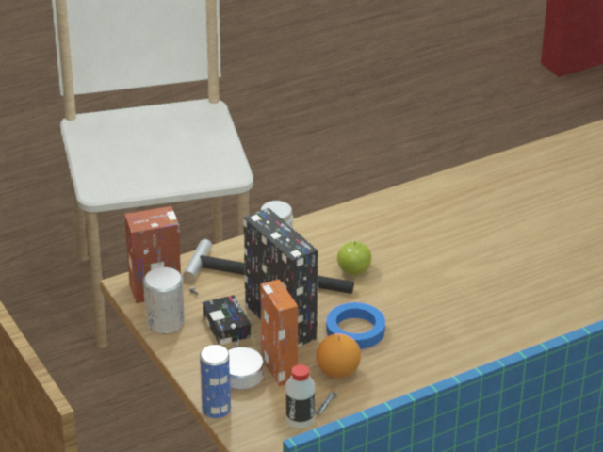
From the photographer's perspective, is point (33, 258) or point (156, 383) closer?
point (156, 383)

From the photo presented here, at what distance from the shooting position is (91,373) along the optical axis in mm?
4406

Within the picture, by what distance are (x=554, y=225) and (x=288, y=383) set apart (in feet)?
2.683

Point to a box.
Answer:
(279, 330)

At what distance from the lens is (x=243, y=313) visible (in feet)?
10.853

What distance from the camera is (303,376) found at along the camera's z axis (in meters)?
3.041

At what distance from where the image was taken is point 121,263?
4.780m

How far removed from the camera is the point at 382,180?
5.112 metres

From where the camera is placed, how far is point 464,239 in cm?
355.9

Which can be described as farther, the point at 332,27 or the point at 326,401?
the point at 332,27

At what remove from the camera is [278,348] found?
313.8 cm

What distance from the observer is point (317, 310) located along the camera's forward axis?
3.257 m

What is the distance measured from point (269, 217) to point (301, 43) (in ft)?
8.429

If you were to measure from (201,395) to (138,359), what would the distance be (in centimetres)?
136.1

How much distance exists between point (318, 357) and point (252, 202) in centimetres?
186.6

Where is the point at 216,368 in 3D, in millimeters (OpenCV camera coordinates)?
(-150, 250, 3042)

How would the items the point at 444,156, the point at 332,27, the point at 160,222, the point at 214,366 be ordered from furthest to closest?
the point at 332,27
the point at 444,156
the point at 160,222
the point at 214,366

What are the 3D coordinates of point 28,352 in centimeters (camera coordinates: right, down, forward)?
(-42.8, 19.9, 272.1)
